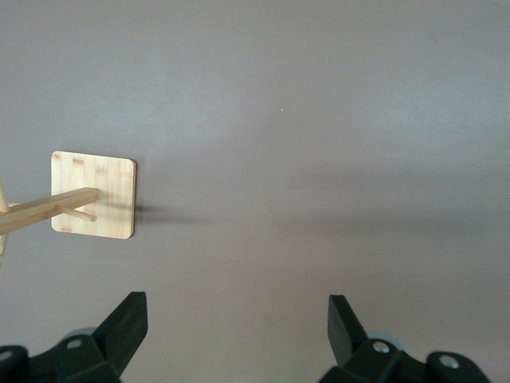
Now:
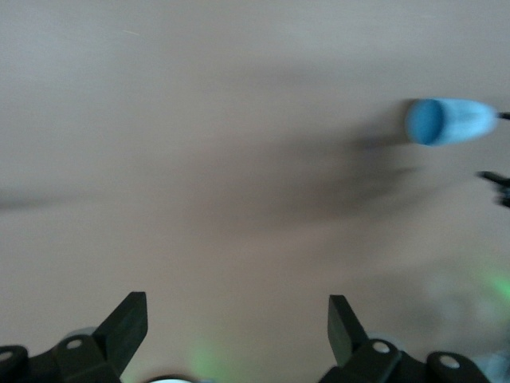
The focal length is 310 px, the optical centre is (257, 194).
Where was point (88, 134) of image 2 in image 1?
[245, 176]
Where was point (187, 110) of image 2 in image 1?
[316, 165]
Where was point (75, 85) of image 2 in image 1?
[245, 142]
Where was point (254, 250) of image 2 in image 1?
[354, 290]
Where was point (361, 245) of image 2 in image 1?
[458, 305]
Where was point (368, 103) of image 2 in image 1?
[465, 171]
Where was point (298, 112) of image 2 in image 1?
[402, 174]
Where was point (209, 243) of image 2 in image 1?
[317, 276]
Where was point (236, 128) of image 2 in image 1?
[351, 182]
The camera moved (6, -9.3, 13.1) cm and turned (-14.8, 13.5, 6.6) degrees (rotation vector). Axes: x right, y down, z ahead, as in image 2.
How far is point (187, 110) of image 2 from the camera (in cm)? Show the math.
Match in image 1: (316, 165)
Lens distortion: small
Without the rotation = (316, 165) rotated by (14.8, -13.5, -6.6) degrees = (235, 78)
Parallax in x = 235 − 187 = 48 px
Pixels from centre = 235 − 257 = -22 px
Depth = (focal length × move right − pixels from centre × move ahead) ÷ parallax = (310 × 6 − (-22) × 13.1) ÷ 48 = (1860 − (-288.2)) ÷ 48 = 2148.2 ÷ 48 = 44.8 cm
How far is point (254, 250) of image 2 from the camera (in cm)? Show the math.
Match in image 1: (354, 290)
Lens distortion: small
Without the rotation = (354, 290) rotated by (14.8, -13.5, -6.6) degrees = (281, 198)
Parallax in y = 198 − 250 = -52 px
Pixels from centre = 198 − 194 = 4 px
Depth = (focal length × move down − pixels from centre × move ahead) ÷ parallax = (310 × (-9.3) − 4 × 13.1) ÷ (-52) = (-2883 − 52.4) ÷ (-52) = -2935.4 ÷ (-52) = 56.5 cm
